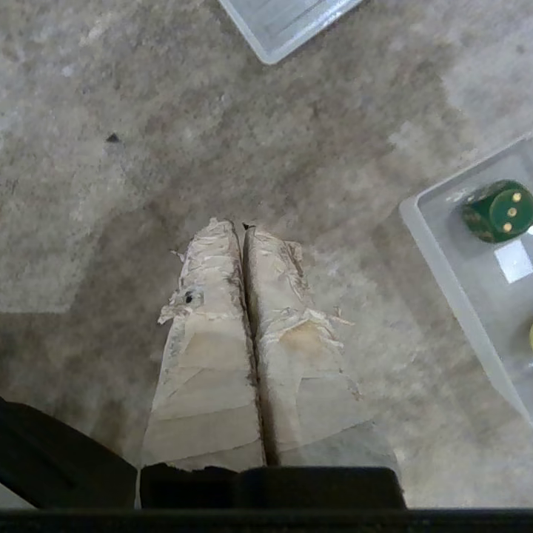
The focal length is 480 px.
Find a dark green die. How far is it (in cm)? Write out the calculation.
Position in the image: (501, 208)
Edge pixels: (487, 185), (513, 238)
Size in the image = √((513 - 487)² + (238 - 185)²) = 59 px
True size ≈ 5.7 cm
Depth = focal length · true size / size in the image = 480 · 5.7 / 59 = 46.4 cm
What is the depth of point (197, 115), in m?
0.508
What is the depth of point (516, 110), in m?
0.485
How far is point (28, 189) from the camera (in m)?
0.533
